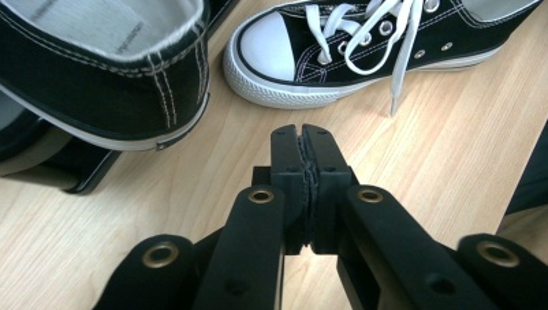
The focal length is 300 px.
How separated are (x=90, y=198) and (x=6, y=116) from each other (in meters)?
0.108

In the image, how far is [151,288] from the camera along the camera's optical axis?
0.171ft

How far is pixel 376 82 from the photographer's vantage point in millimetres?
270

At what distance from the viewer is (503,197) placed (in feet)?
0.840

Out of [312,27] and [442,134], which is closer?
[312,27]

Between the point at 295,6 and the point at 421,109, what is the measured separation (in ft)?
0.473

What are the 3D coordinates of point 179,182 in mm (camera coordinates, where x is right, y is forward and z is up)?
(-76, 241, -22)

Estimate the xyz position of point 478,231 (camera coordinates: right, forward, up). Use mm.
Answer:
(175, 249, -65)

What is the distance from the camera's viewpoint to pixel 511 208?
0.330 m

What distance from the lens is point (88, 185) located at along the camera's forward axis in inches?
8.93

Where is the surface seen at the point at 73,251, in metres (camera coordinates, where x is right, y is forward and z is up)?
(-0.153, 0.226, -0.074)

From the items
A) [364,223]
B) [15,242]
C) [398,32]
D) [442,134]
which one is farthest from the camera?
[442,134]

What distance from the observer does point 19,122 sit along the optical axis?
0.454ft

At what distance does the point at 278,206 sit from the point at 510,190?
0.279 metres

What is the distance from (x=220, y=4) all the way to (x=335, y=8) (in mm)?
107

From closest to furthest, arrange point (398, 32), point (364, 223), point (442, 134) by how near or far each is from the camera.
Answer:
point (364, 223) < point (398, 32) < point (442, 134)

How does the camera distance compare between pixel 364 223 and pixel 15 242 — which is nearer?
pixel 364 223

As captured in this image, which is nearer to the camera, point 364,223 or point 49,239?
point 364,223

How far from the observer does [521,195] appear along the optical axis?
1.085 ft

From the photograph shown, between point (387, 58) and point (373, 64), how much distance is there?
0.048 ft

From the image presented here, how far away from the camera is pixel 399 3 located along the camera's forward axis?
0.648 ft

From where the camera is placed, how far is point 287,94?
23.1 cm

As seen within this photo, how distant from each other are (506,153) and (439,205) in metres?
0.083
